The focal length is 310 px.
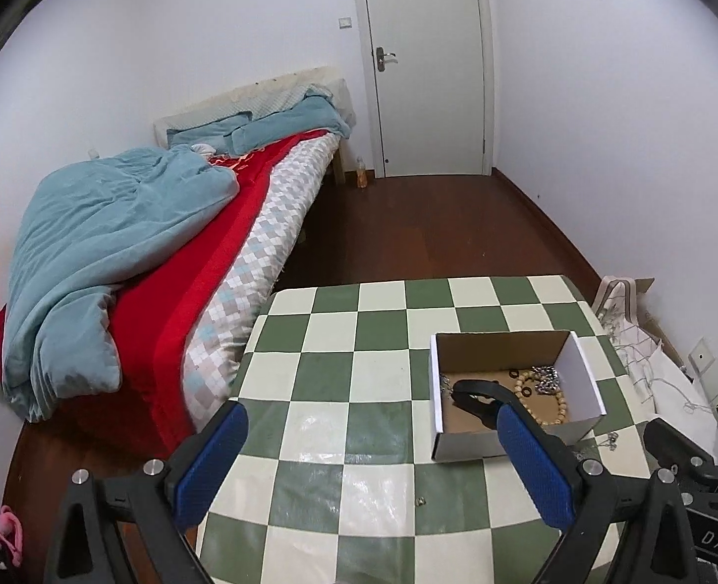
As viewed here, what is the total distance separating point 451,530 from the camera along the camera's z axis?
218 mm

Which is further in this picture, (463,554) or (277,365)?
(277,365)

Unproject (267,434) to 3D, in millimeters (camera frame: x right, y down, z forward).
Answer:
(-113, 170, 327)

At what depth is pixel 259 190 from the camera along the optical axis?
0.88m

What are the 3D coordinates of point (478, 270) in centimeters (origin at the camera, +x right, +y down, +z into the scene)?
(51.8, -9.8, 125.3)

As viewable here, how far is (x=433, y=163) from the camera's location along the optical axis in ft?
7.21

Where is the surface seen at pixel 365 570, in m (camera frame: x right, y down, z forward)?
(0.003, 0.260, 0.196)

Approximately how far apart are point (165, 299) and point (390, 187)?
6.229 feet

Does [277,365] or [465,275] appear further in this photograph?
[465,275]

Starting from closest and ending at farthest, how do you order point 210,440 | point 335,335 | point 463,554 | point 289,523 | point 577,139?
point 210,440 → point 463,554 → point 289,523 → point 335,335 → point 577,139

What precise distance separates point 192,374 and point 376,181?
211.9 cm

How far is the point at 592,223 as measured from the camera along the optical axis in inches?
40.32

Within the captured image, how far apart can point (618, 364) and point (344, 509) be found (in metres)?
0.43

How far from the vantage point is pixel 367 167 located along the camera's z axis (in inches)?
88.42

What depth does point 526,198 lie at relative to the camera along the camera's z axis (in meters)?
1.67

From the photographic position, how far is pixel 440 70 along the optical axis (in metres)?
1.70

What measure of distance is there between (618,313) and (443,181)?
174.2cm

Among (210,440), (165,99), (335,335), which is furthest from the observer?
(165,99)

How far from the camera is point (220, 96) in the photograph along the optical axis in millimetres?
1803

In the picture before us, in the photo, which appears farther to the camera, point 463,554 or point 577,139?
point 577,139

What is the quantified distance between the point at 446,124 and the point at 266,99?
4.349 feet

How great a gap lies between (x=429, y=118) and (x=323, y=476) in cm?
231.0

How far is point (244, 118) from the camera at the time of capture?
185.1cm
